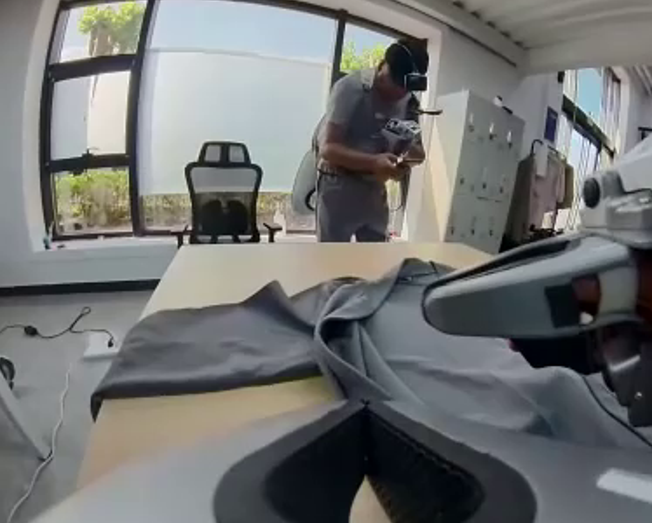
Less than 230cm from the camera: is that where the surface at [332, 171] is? Yes.
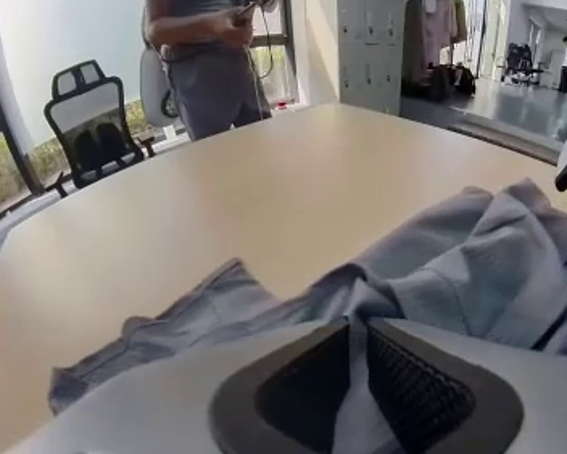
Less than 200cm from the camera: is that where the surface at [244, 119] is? Yes.
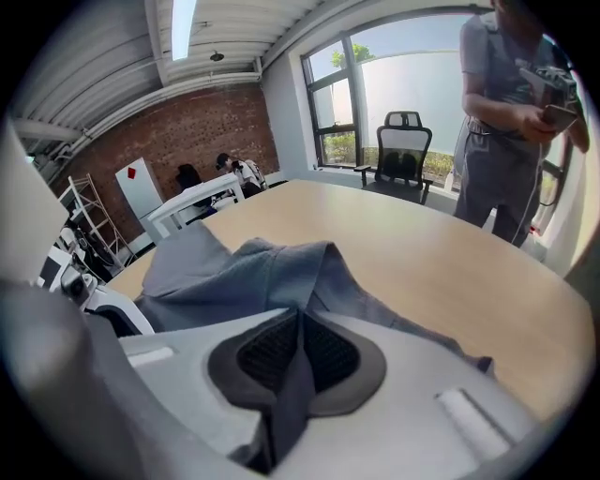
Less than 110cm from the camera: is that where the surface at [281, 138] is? No.
